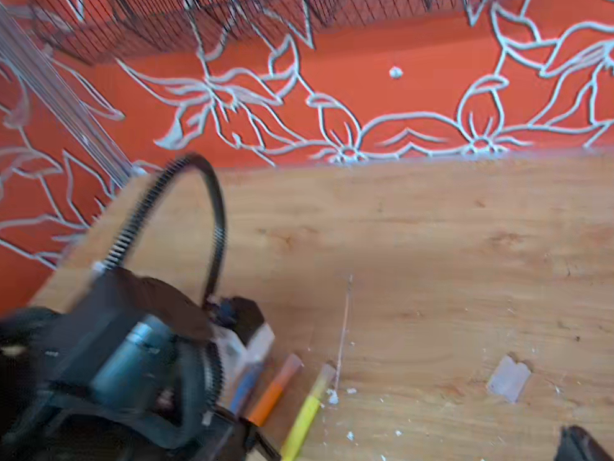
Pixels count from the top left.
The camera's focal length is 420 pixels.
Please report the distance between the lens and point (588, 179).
about 50.4 centimeters
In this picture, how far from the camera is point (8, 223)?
about 81.9 centimeters
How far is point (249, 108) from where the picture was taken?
about 75.4 centimeters
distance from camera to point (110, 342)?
about 25.8 centimeters
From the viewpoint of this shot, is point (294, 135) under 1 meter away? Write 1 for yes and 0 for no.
1
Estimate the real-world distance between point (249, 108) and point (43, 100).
about 38.0 centimeters
